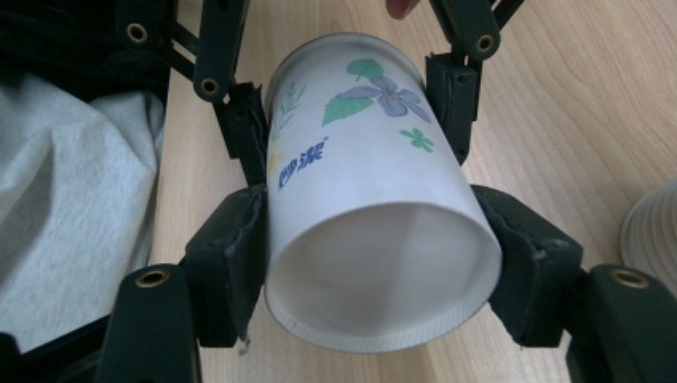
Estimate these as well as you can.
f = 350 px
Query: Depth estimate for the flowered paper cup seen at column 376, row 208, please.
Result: 6.1 centimetres
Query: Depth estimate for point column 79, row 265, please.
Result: 17.8 centimetres
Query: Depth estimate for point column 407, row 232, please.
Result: 6.5 centimetres
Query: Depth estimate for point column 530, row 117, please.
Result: 18.9 centimetres
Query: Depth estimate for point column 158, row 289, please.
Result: 6.1 centimetres
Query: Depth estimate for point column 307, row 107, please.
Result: 8.6 centimetres
